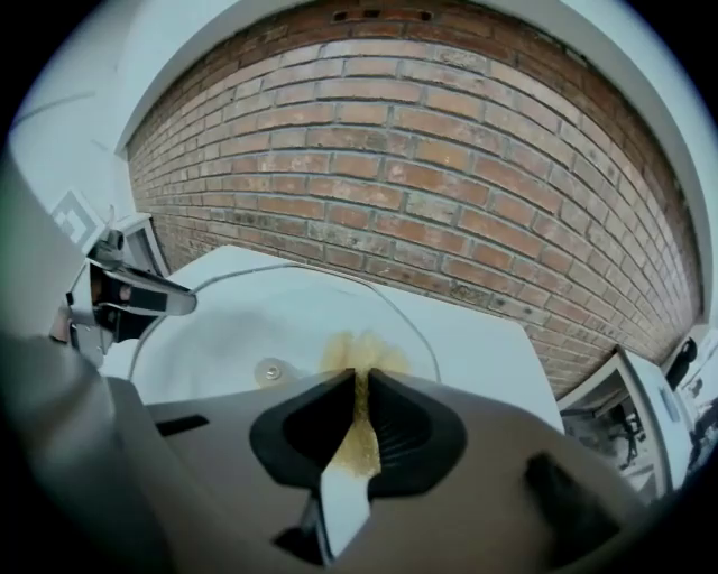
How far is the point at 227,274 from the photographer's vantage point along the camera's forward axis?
0.315 m

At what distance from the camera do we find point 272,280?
31.9 centimetres

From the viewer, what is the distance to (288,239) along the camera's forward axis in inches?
19.19

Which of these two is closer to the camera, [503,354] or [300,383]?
[300,383]

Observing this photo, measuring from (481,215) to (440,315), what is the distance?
24.2 cm

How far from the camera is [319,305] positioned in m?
0.281

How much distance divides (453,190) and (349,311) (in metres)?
0.327

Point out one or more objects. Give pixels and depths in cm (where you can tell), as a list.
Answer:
- thin yellow sponge (362, 438)
- brick wall (393, 147): 29.3 cm

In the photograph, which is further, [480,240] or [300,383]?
[480,240]

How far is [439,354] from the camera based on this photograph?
0.226 m

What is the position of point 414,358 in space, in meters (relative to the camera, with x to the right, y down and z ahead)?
(0.074, 0.102, 0.220)

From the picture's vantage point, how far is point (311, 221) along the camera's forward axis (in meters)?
0.436

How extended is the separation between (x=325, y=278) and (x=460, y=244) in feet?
1.042

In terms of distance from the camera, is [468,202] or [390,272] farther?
[390,272]

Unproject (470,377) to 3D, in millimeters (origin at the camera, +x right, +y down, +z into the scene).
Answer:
(156, 131, 200)

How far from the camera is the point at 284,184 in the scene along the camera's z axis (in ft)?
1.301

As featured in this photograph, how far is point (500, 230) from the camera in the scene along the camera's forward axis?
31.3 cm

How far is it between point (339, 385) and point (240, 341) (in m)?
0.200
